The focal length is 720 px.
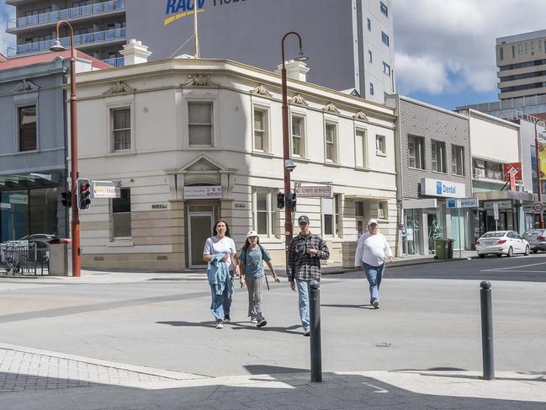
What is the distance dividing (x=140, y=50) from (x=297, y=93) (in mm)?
7318

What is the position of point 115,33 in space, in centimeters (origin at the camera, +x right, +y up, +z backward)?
(-1383, 1509, -6349)

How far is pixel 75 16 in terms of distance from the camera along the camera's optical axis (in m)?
65.7

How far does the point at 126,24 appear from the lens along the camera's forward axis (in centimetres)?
5912

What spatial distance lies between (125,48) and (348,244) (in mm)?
13154

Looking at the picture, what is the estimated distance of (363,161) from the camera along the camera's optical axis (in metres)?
37.4

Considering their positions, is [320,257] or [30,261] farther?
[30,261]

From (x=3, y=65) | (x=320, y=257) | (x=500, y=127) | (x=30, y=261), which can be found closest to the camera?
(x=320, y=257)

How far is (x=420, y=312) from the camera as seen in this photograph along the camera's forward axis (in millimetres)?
13236

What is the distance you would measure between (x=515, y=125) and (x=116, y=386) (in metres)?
52.1

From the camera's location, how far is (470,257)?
3832 centimetres

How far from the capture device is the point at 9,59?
3905 centimetres

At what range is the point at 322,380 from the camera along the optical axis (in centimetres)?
718

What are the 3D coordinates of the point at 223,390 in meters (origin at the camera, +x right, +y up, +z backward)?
(-0.47, -1.74, -6.80)

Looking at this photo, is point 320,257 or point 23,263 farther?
point 23,263

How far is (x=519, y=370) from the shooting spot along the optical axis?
316 inches

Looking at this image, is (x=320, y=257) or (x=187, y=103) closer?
(x=320, y=257)

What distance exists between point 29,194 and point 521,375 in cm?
2849

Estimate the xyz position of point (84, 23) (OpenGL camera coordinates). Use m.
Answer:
(-17.41, 16.79, -66.74)

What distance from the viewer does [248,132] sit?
30.3m

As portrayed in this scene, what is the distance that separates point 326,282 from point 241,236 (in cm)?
828

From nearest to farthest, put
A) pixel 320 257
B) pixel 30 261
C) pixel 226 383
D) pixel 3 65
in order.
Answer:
1. pixel 226 383
2. pixel 320 257
3. pixel 30 261
4. pixel 3 65

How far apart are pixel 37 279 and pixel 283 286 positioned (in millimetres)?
9911
